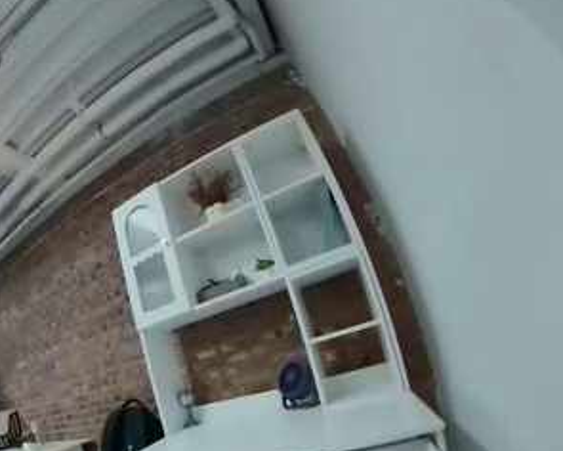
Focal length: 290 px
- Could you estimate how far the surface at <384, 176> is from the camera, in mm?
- 1172mm
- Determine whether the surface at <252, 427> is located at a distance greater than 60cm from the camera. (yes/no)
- yes
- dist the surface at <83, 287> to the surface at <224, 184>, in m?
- 1.229m
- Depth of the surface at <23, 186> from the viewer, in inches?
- 60.7in
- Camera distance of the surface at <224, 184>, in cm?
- 133.9cm
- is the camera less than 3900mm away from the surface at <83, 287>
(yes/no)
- yes
